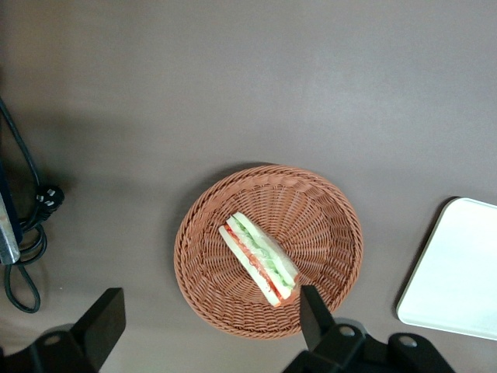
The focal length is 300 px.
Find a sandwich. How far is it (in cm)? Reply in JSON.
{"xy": [269, 267], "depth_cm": 40.9}
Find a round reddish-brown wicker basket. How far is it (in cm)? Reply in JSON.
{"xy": [293, 203], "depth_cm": 48.4}
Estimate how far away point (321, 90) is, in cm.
45.1
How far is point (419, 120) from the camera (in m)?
0.48
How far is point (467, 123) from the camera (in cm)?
48.9
